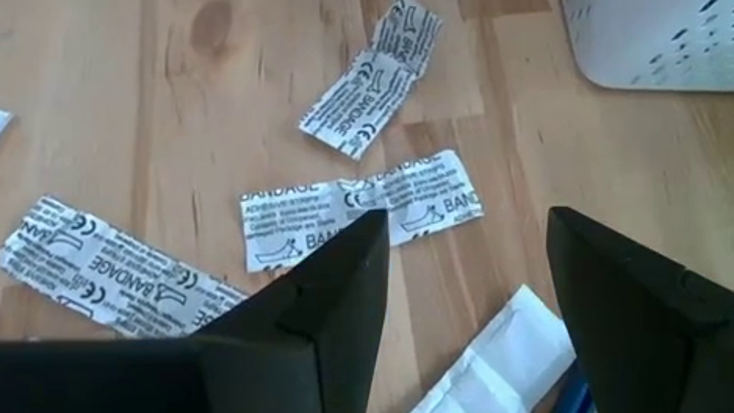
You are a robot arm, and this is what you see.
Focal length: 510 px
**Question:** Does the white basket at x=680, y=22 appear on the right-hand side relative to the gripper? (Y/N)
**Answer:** Y

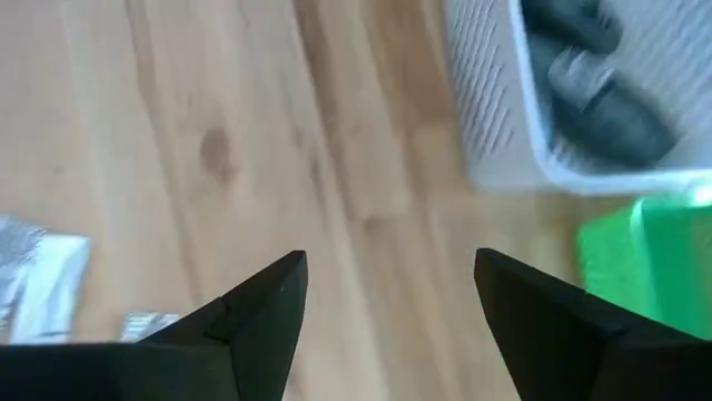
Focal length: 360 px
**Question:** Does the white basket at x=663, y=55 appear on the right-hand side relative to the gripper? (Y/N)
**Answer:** Y

